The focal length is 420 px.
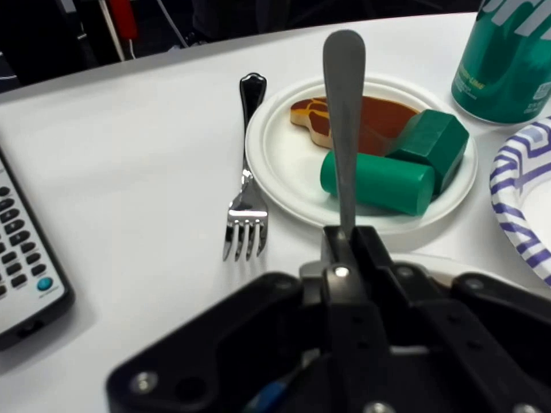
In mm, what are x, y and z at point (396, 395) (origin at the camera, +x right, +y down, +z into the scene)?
(21, 33, 73)

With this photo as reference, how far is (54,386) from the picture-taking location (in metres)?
0.206

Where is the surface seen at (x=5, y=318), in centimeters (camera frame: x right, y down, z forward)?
(-13.3, 5.5, 20.6)

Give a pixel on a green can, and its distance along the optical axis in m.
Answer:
[515,62], 0.268 m

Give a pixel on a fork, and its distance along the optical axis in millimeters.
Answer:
[248, 213], 262 millimeters

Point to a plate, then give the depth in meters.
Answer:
(274,166), 0.284 meters

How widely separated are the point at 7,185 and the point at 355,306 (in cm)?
24.3

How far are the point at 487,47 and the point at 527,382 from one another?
0.258 metres

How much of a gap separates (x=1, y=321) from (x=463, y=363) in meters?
0.211

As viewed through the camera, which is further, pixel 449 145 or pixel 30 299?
pixel 449 145

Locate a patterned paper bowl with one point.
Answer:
(526, 229)

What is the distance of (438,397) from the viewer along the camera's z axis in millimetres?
83

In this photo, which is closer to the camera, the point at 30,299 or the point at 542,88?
the point at 30,299

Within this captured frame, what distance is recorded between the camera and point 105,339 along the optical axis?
0.220 metres

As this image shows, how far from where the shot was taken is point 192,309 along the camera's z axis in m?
0.229

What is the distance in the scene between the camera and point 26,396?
20.4cm

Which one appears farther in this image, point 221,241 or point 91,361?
point 221,241

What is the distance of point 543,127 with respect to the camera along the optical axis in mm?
256

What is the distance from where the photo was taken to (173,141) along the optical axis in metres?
0.306

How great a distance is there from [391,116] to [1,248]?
0.838 feet

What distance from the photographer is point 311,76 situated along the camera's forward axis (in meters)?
0.351

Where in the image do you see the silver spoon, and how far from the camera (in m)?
(345, 108), 0.167 m
